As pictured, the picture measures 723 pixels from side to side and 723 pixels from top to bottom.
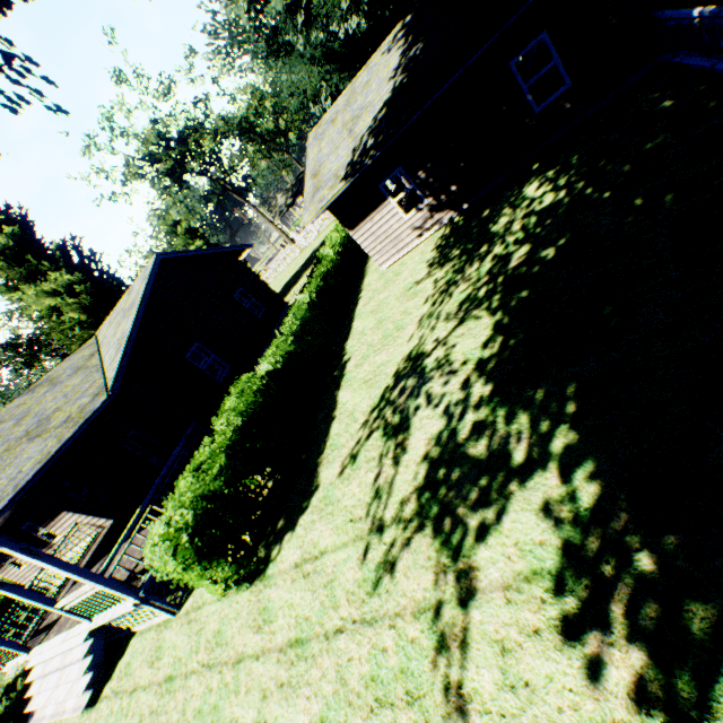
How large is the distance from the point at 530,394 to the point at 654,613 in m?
2.98

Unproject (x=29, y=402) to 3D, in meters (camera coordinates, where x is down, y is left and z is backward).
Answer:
(1.36, 10.96, -11.95)

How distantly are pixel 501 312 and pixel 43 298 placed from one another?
2729cm

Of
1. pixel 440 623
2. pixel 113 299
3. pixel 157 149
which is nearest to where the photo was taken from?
pixel 440 623

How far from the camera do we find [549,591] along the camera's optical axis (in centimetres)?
376

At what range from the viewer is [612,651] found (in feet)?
10.3

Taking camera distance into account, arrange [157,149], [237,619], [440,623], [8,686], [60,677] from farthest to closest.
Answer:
[157,149] → [8,686] → [60,677] → [237,619] → [440,623]

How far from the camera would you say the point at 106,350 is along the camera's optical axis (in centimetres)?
1284

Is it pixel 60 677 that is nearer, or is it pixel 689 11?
pixel 689 11

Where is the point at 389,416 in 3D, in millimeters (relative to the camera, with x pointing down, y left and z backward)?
(1206, -609, -7957)

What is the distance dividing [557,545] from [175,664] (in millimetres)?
8283

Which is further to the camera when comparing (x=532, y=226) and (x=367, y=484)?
(x=532, y=226)

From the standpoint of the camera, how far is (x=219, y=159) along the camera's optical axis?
37938 mm

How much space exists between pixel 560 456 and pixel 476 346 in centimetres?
316

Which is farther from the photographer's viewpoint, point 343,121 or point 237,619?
point 343,121

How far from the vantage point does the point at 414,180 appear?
12.7 meters

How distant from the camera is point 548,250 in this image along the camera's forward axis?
7754 millimetres

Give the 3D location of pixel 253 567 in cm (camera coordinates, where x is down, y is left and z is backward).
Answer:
(414, 217, -726)

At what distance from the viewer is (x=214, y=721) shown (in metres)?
5.84

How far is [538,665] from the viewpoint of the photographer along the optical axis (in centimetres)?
344

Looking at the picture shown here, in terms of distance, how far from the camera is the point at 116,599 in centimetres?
875

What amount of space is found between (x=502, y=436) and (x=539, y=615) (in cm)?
231

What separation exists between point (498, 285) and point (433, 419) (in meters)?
3.64
